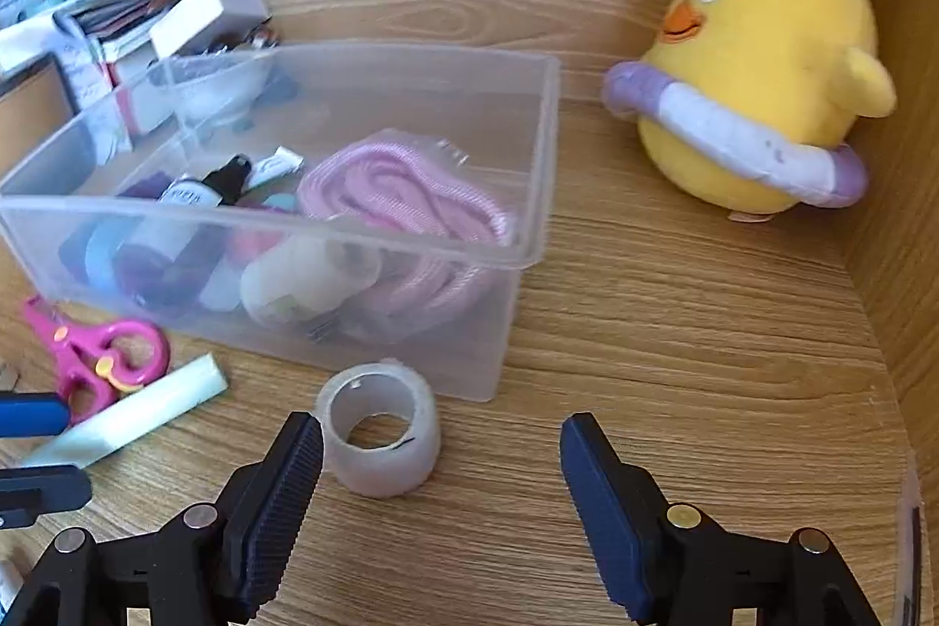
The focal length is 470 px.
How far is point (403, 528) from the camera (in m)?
0.136
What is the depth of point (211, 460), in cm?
15.1
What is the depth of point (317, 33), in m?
0.339
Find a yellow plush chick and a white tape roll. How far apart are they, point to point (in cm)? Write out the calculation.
Yellow plush chick: at (768, 27), depth ~ 14.6 cm
White tape roll: at (385, 387), depth ~ 15.0 cm
Offset in the image plane ~ 22.4 cm
Depth offset = 15.0 - 14.6 = 0.4 cm
Total distance = sqrt(offset in the image plane**2 + depth offset**2) = sqrt(22.4**2 + 0.4**2) = 22.4 cm
